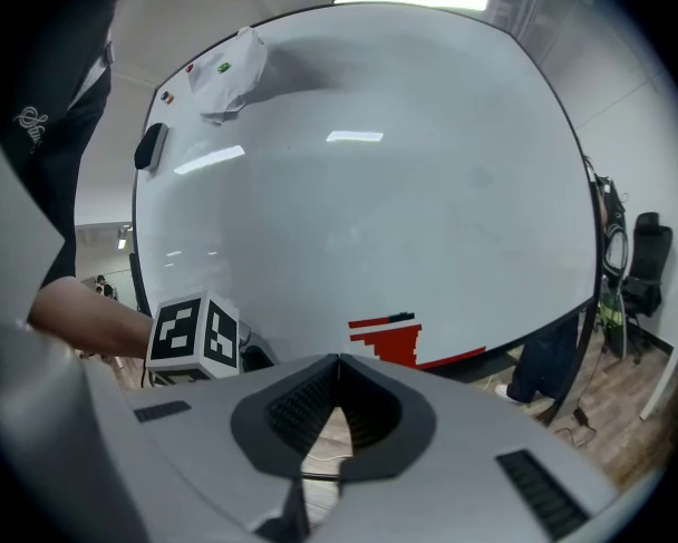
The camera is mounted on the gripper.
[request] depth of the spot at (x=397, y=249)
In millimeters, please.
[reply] 213 mm.
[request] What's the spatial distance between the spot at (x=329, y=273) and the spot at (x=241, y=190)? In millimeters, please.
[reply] 186 mm.
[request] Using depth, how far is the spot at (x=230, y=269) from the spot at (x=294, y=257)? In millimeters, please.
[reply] 112 mm.
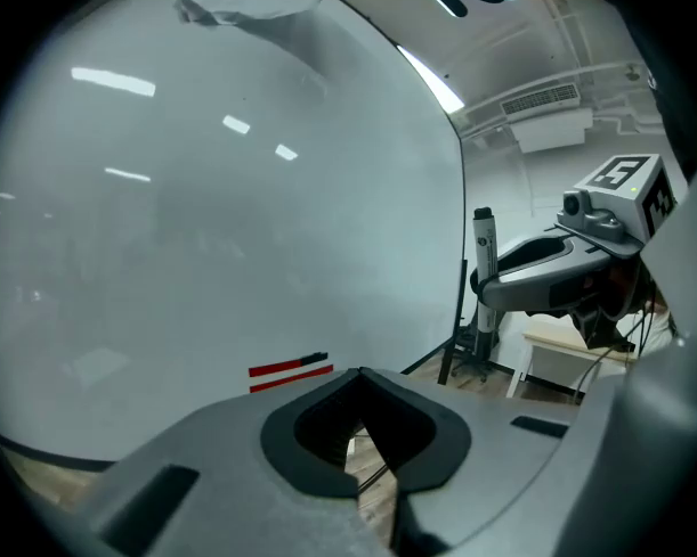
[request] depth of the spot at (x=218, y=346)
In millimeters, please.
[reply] 125 mm.
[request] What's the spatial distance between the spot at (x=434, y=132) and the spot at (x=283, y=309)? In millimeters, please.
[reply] 613 mm.
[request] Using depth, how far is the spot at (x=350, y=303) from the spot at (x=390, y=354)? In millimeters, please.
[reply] 159 mm.
